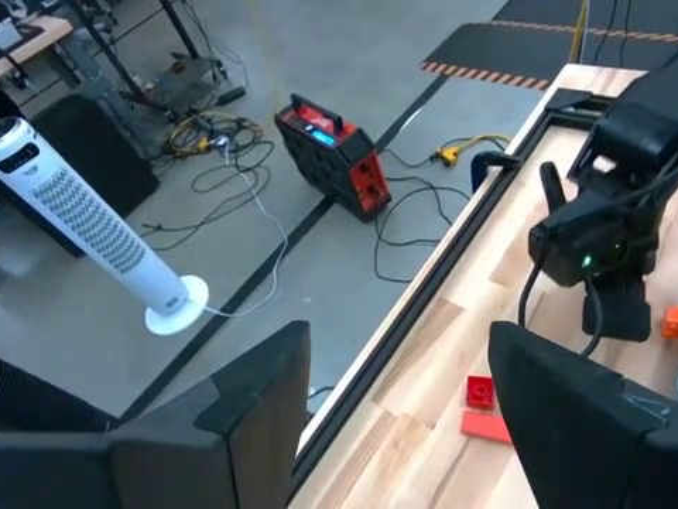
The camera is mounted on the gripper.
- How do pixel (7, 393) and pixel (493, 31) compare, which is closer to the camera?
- pixel (7, 393)
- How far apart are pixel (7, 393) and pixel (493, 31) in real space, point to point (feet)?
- 9.1 ft
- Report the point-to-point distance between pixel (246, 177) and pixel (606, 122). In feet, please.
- 7.4 ft
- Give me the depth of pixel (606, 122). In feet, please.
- 1.2 ft
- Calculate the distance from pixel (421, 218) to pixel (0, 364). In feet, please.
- 4.8 ft
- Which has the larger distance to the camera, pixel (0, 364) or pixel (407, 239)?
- pixel (407, 239)
